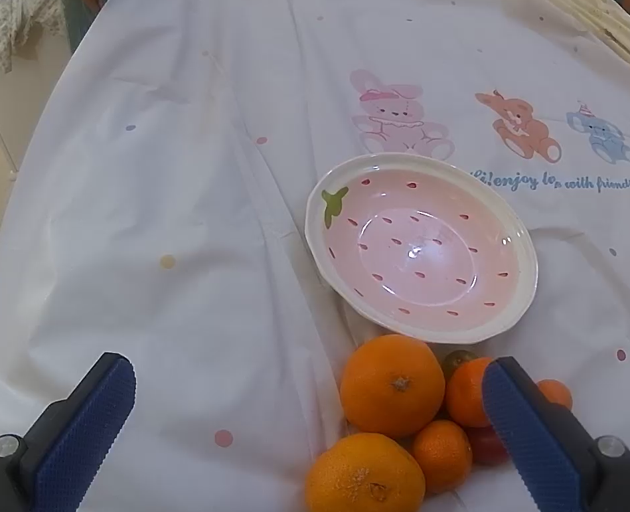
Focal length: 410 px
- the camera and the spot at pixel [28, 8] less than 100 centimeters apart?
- Yes.
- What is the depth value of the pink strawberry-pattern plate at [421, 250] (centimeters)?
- The pink strawberry-pattern plate at [421, 250] sits about 34.2 centimeters away.
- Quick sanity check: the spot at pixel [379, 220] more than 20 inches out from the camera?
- No.
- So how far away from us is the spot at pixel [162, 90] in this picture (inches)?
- Estimated at 15.8 inches.
